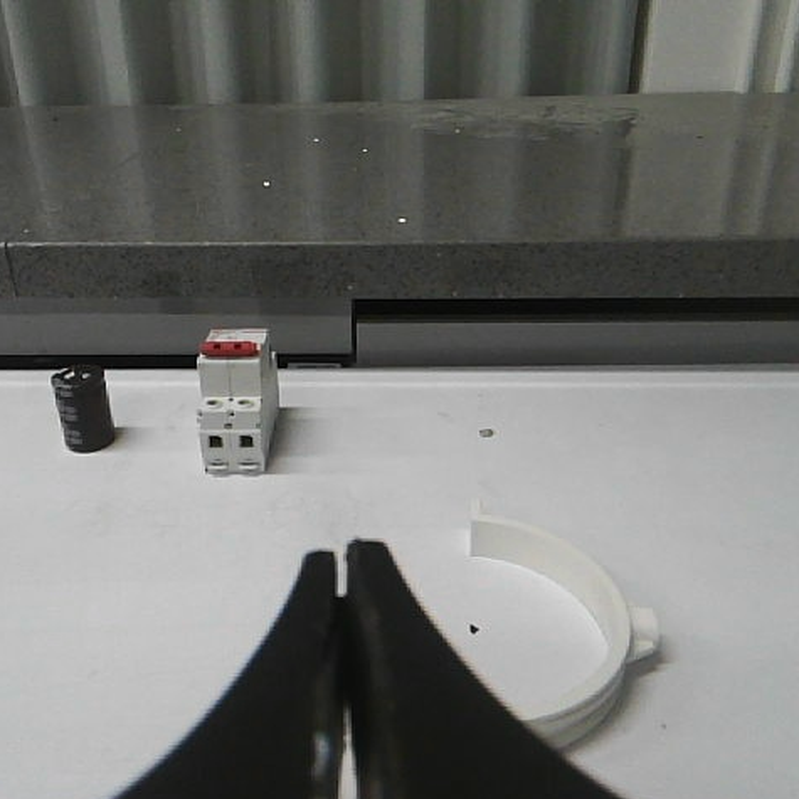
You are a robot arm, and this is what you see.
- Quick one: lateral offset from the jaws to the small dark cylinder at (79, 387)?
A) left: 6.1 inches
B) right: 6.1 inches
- A
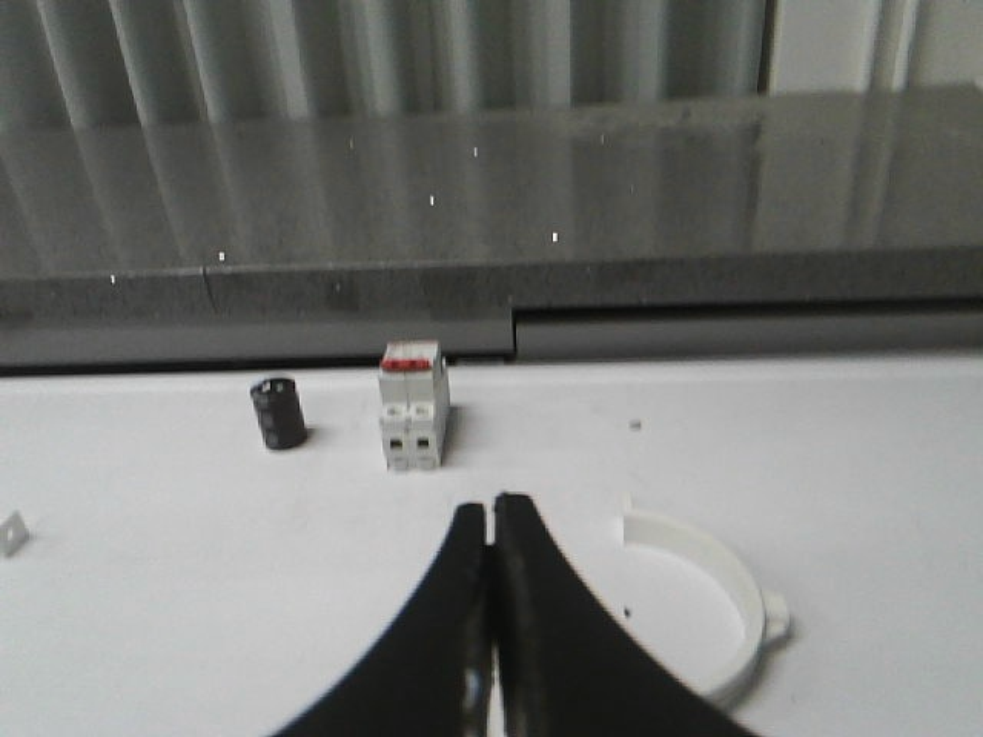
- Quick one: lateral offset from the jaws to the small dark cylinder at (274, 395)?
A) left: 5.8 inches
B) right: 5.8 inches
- A
